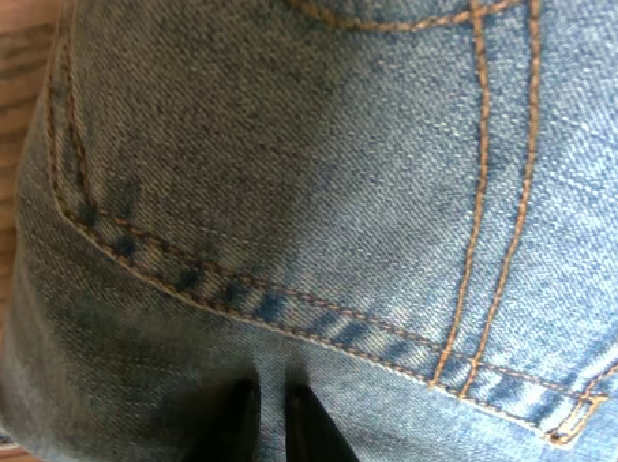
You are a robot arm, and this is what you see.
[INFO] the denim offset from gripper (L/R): Right by 0.02 m.
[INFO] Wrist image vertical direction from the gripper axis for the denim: Up.
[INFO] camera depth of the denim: 0.09 m.
